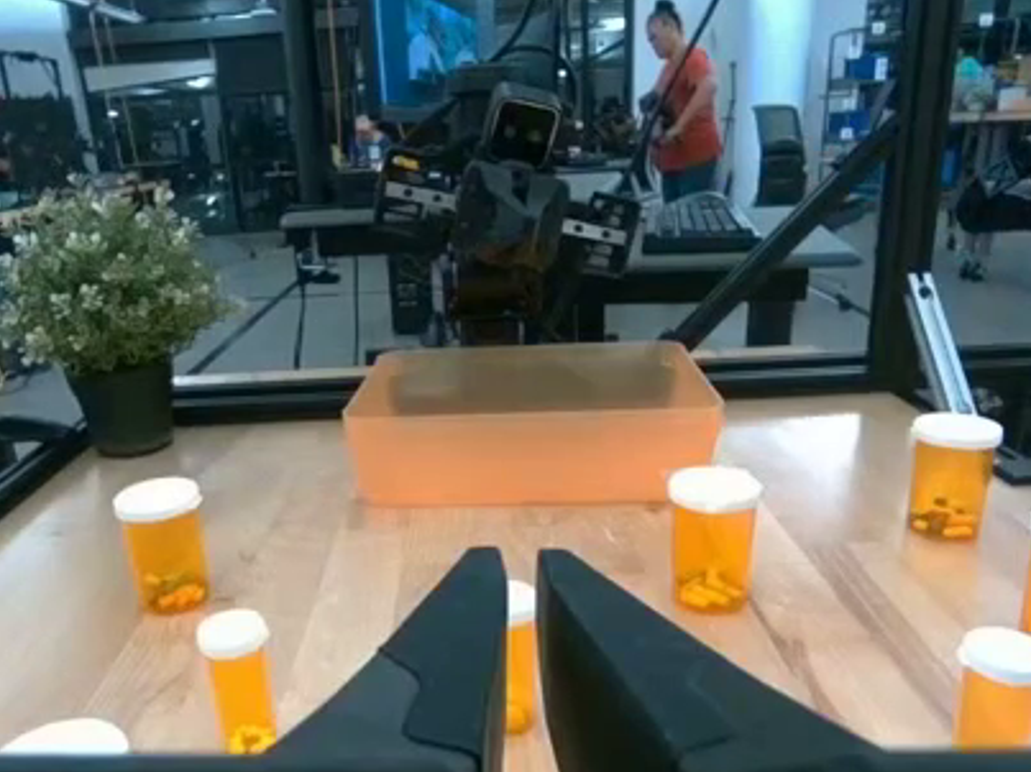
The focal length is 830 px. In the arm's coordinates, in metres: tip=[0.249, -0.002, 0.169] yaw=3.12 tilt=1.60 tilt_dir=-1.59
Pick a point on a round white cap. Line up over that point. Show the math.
Round white cap: at (1006, 655)
Going straight down, the gripper lands: below the image
Gap right in the image ≈ 0.174 m
Gap up in the image ≈ 0.148 m
Image right, in the arm's axes = (cos(yaw), sin(yaw)) = (cos(3.12), sin(3.12)) = (-1.000, 0.022)
Image up, in the arm's axes = (-sin(yaw), cos(yaw)) = (-0.022, -1.000)
Move = gap right × image right + gap up × image up = 0.174 × (-1.000, 0.022) + 0.148 × (-0.022, -1.000) = (-0.177, -0.144) m
Target = tip + move = (0.249, -0.002) + (-0.177, -0.144) = (0.072, -0.146) m
Length of the move = √((-0.177)² + (-0.144)²) = 0.228 m
Lined up before moving (within 0.02 m)? 0.228 ≥ 0.02, so no
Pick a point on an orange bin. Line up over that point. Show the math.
Orange bin: at (556, 423)
Going straight down, the gripper lands: below the image
Gap right in the image ≈ 0.049 m
Gap up in the image ≈ 0.405 m
Image right, in the arm's axes = (cos(yaw), sin(yaw)) = (cos(3.12), sin(3.12)) = (-1.000, 0.022)
Image up, in the arm's axes = (-sin(yaw), cos(yaw)) = (-0.022, -1.000)
Move = gap right × image right + gap up × image up = 0.049 × (-1.000, 0.022) + 0.405 × (-0.022, -1.000) = (-0.058, -0.404) m
Target = tip + move = (0.249, -0.002) + (-0.058, -0.404) = (0.191, -0.406) m
Length of the move = √((-0.058)² + (-0.404)²) = 0.408 m
Lined up before moving (within 0.02 m)? 0.408 ≥ 0.02, so no
